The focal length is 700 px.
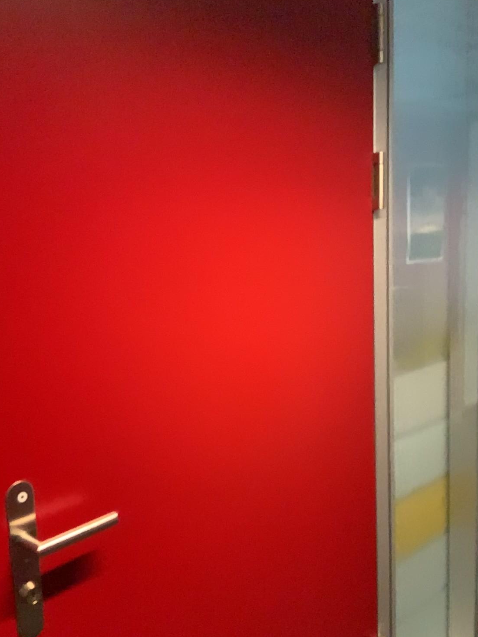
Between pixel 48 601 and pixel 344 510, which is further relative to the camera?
pixel 344 510

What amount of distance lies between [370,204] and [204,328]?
0.54m

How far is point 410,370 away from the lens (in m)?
1.91

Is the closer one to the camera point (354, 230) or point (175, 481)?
point (175, 481)

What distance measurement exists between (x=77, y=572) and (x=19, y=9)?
2.63 feet

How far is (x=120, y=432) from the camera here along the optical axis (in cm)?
110

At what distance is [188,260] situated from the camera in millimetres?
1171

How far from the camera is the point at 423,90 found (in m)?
1.91

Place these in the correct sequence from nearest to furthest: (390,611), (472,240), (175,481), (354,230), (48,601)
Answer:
(48,601), (175,481), (354,230), (390,611), (472,240)

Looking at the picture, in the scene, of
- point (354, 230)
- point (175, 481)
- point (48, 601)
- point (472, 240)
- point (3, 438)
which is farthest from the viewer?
point (472, 240)

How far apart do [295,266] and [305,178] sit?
0.17 meters

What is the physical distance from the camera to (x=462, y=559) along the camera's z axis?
6.67 ft

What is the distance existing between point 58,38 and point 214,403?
24.8 inches

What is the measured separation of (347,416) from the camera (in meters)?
1.52

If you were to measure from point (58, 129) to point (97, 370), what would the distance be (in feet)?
1.15

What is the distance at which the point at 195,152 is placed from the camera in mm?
1162

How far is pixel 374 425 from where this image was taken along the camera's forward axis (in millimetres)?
1611

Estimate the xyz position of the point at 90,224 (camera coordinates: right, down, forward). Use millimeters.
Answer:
(-216, -138, 1032)

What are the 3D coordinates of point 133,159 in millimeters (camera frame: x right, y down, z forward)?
(-161, -243, 1076)

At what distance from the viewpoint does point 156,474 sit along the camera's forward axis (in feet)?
3.79

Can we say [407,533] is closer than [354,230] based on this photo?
No

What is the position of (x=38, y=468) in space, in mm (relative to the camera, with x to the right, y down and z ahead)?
(-284, 213, 1001)

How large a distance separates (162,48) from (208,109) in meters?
0.13
